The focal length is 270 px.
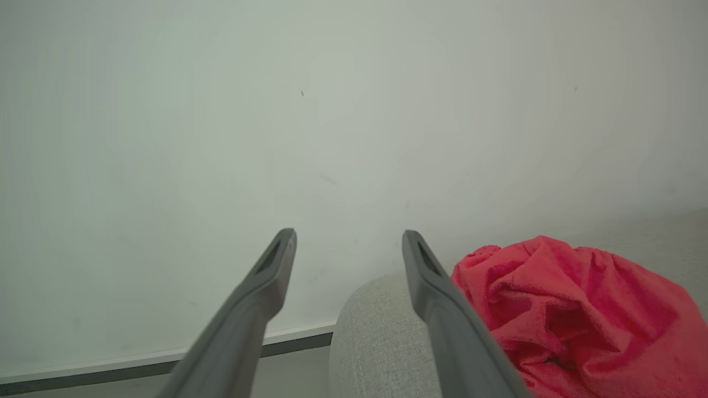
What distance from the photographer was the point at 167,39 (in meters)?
0.427

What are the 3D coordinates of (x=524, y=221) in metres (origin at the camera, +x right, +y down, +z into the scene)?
(0.420, 0.007, 0.639)

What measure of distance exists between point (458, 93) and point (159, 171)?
583 mm

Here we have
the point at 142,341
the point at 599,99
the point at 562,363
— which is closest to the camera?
the point at 562,363

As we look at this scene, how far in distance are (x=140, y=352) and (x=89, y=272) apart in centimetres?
23.7

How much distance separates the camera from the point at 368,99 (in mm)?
498

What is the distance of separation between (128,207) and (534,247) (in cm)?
65.3

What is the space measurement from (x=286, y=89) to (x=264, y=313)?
48.2cm

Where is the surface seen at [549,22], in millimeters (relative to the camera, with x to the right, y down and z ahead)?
(372, -365, 477)

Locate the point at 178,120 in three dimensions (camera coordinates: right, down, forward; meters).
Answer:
(-0.303, -0.176, 0.474)

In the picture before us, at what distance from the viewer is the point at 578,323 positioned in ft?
0.514

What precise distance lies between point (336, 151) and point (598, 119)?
57.0cm

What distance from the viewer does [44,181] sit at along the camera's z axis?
48.1 centimetres

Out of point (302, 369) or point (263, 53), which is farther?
point (302, 369)

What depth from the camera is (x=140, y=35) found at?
1.378 ft

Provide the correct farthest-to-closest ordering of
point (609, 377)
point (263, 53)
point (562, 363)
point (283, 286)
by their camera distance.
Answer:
1. point (263, 53)
2. point (562, 363)
3. point (609, 377)
4. point (283, 286)

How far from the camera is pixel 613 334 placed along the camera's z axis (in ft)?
0.465

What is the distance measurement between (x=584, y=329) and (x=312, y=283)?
53.7 cm

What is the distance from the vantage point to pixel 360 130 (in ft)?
1.697

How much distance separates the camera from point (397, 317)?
29.4 cm

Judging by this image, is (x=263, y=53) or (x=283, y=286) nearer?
(x=283, y=286)

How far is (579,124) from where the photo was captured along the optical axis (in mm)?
556
